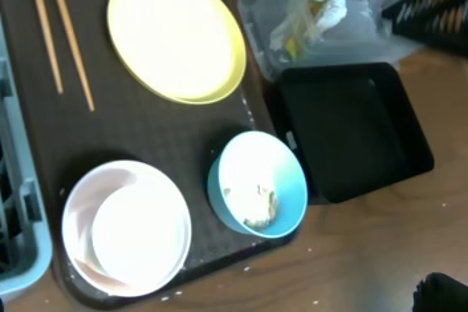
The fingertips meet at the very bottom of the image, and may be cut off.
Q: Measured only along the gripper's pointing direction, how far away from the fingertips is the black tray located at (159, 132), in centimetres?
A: about 36.7 centimetres
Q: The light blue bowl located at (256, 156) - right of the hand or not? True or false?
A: true
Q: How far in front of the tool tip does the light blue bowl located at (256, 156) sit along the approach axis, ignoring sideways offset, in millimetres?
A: about 383 millimetres
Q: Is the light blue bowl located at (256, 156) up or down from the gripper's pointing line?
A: down
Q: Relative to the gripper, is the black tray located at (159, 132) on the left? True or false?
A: true
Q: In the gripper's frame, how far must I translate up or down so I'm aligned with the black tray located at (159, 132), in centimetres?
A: down by 12.6 centimetres
